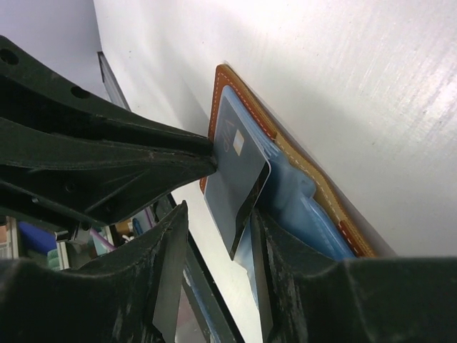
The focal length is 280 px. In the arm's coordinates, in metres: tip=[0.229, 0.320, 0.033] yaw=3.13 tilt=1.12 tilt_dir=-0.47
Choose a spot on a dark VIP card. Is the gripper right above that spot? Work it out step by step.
Dark VIP card: pixel (233, 187)
Going straight down, the gripper lands at: (236, 204)
Gap right in the image ~ -0.003 m
Gap up in the image ~ 0.009 m
Image right, in the arm's axes = (cos(yaw), sin(yaw)) = (cos(3.13), sin(3.13)) = (-1.000, 0.012)
Image up, in the arm's axes = (-sin(yaw), cos(yaw)) = (-0.012, -1.000)
Move = gap right * image right + gap up * image up = -0.003 * (-1.000, 0.012) + 0.009 * (-0.012, -1.000) = (0.003, -0.009) m
New position = tip + move = (0.229, 0.320) + (0.003, -0.009) = (0.232, 0.311) m
Distance to move = sqrt(0.003**2 + (-0.009)**2) = 0.009 m
Lined up (within 0.02 m)? 0.009 < 0.02, so yes
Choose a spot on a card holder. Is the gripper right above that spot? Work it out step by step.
Card holder: pixel (325, 196)
Going straight down, the gripper lands at: (236, 204)
Gap right in the image ~ 0.053 m
Gap up in the image ~ 0.031 m
Image right, in the arm's axes = (cos(yaw), sin(yaw)) = (cos(3.13), sin(3.13)) = (-1.000, 0.012)
Image up, in the arm's axes = (-sin(yaw), cos(yaw)) = (-0.012, -1.000)
Move = gap right * image right + gap up * image up = 0.053 * (-1.000, 0.012) + 0.031 * (-0.012, -1.000) = (-0.053, -0.030) m
New position = tip + move = (0.229, 0.320) + (-0.053, -0.030) = (0.176, 0.290) m
Distance to move = sqrt((-0.053)**2 + (-0.030)**2) = 0.061 m
Lined up (within 0.02 m)? 0.061 >= 0.02, so no
